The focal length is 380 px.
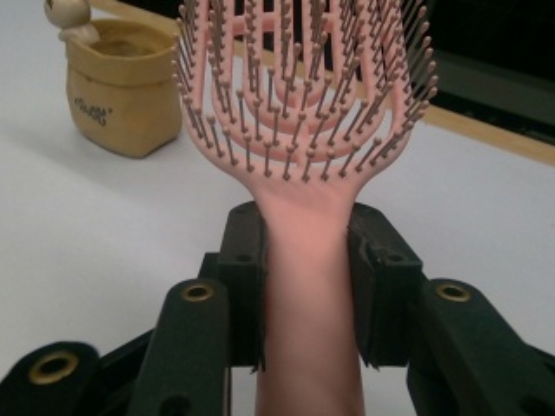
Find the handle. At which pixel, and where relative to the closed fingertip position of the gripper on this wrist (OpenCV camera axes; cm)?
(306, 286), offset (0.0, 1.2, -2.6)

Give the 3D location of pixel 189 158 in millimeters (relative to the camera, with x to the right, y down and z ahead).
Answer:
(-68, -38, 292)

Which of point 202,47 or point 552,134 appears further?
point 552,134

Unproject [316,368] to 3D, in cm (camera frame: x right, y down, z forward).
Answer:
(0.8, 3.5, 8.2)

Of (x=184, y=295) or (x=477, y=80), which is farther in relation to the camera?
(x=477, y=80)

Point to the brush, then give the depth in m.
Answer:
(306, 219), 0.092 m

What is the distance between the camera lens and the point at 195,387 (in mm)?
49

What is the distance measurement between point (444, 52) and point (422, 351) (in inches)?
71.29

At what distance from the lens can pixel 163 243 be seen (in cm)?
22.5

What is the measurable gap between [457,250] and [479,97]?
62.53 inches

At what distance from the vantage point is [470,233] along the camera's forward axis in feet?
0.887

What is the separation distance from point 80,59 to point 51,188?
0.282 feet

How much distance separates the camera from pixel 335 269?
0.089 meters

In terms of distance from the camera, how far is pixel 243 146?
0.314 feet

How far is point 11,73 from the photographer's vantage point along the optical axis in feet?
1.161

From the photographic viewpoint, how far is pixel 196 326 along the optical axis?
0.060 meters

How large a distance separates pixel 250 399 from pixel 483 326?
0.131 metres

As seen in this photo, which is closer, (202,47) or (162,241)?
(202,47)

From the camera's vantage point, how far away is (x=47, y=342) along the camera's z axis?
0.562 ft
